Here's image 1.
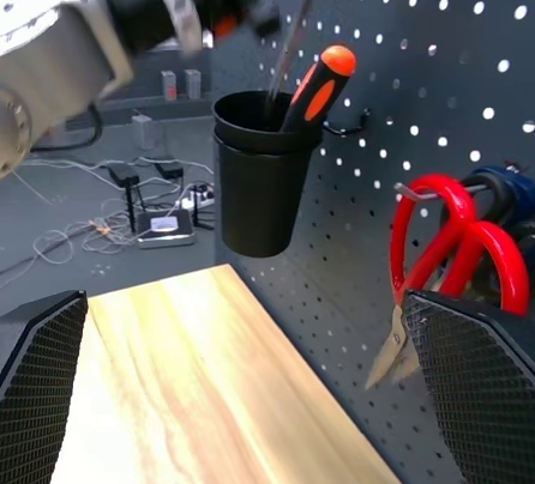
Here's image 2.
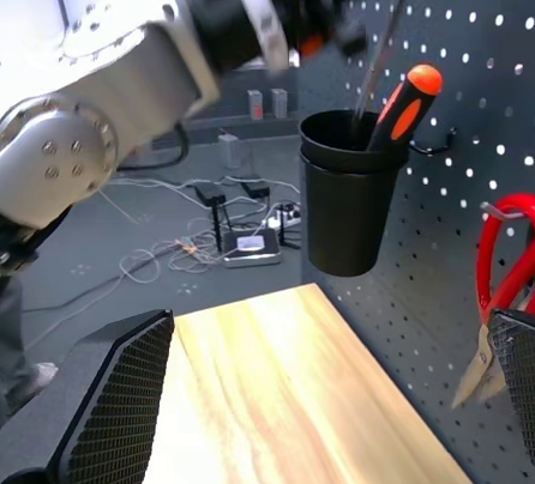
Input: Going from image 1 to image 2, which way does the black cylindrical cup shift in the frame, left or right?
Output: Right.
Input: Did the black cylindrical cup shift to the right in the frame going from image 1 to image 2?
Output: Yes.
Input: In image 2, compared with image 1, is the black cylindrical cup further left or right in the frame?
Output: Right.
